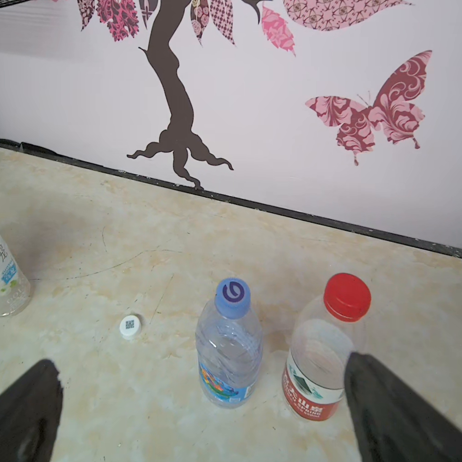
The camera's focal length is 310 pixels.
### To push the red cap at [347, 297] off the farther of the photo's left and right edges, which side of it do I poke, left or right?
right

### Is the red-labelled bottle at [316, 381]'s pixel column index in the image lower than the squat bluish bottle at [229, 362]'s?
no

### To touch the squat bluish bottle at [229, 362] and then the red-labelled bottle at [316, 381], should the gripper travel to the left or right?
right

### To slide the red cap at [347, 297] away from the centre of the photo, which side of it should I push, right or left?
left

